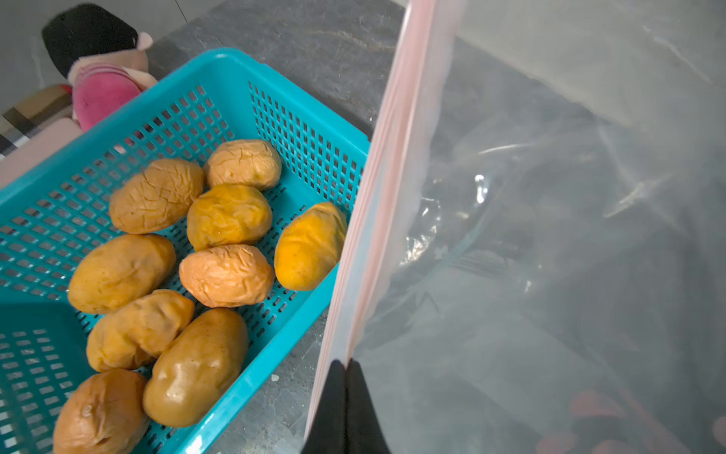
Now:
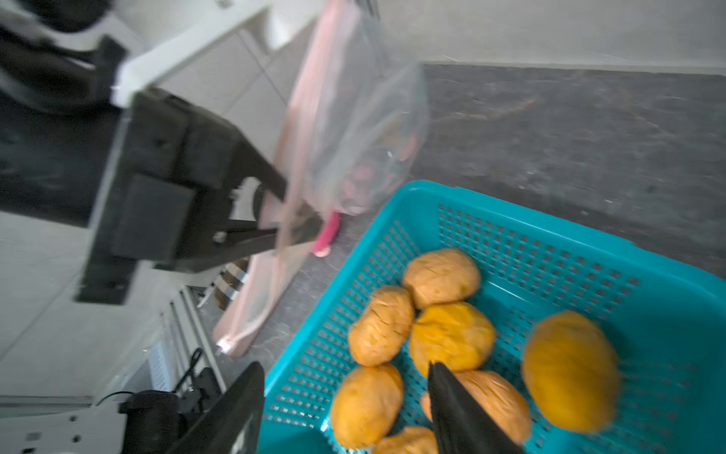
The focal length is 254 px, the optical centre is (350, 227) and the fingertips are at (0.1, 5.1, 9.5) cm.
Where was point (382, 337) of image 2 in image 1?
[143, 200]
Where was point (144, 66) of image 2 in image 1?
out of view
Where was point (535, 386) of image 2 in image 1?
[277, 254]
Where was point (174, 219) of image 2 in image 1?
out of view
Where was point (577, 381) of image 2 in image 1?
[302, 248]
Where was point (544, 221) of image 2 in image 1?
[317, 109]
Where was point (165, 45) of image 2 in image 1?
out of view
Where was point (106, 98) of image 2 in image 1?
out of view
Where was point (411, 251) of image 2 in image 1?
[223, 135]
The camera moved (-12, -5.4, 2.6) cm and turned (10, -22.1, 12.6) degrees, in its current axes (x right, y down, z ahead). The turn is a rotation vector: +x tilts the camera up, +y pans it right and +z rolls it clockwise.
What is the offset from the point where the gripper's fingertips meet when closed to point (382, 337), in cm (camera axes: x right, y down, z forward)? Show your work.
Same point in image 1: (143, 200)
Lens distortion: small
With the camera's turn undone = (143, 200) rotated by (-10, 22.1, -12.6) degrees = (274, 273)
Parallax in x = 274 - 382 = -108 px
Pixels from centre = 274 - 350 = -76 px
Depth = (focal length · move right - pixels from centre · move ahead) / parallax = (254 · (-12) - (-76) · 2.6) / (-108) = (-3048 - (-197.6)) / (-108) = -2850.4 / (-108) = 26.4 cm
Right of the camera ≈ 3.4 cm
Down from the camera ≈ 10.7 cm
Offset = (right, down, depth) - fingertips = (3.4, 10.7, 26.4) - (0.1, 5.1, 9.5) = (3.3, 5.6, 16.9) cm
Between the fingers? no
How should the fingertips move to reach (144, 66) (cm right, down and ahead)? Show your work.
Same point in image 1: out of view, so can't triangulate
Depth by eye ≈ 8.6 cm
Right of the camera ≈ -7.0 cm
Down from the camera ≈ -5.1 cm
Offset = (right, down, depth) - fingertips = (-7.0, -5.1, 8.6) - (0.1, 5.1, 9.5) = (-7.1, -10.2, -0.9) cm
Between the fingers? no
